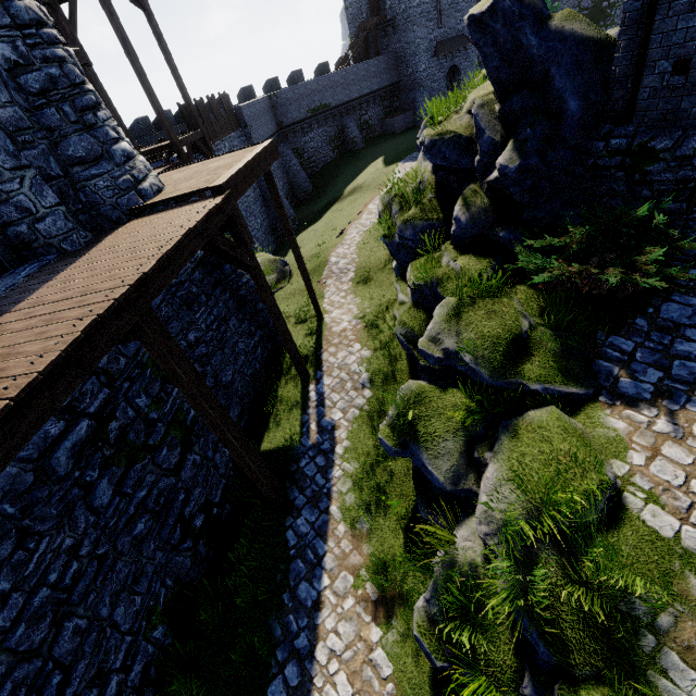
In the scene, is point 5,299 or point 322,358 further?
point 322,358

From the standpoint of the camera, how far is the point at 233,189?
780 cm

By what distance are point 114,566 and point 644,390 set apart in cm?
887

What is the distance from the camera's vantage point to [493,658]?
14.1 ft

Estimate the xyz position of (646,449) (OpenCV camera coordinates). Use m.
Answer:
(4.01, 1.37, 4.68)

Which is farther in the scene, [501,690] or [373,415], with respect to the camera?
[373,415]

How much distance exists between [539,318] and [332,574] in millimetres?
6344

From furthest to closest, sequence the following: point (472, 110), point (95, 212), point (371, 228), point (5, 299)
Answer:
point (371, 228) → point (472, 110) → point (95, 212) → point (5, 299)

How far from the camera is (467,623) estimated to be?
466 centimetres

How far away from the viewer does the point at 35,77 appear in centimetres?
648

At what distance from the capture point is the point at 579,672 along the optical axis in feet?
12.2

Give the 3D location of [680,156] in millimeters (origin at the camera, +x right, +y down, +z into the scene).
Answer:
(6000, -3467, 6285)

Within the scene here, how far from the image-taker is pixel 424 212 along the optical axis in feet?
32.0

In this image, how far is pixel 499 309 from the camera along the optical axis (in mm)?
6668

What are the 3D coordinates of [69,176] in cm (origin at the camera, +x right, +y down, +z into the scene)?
(-568, -349, 709)

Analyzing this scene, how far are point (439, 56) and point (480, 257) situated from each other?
135ft

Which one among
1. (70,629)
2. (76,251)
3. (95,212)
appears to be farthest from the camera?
(95,212)

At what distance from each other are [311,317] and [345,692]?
10.9 m

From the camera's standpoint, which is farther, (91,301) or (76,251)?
(76,251)

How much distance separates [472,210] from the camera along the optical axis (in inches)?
319

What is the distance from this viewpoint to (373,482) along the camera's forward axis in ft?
26.0

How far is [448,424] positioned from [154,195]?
27.9 feet

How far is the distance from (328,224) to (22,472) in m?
23.4
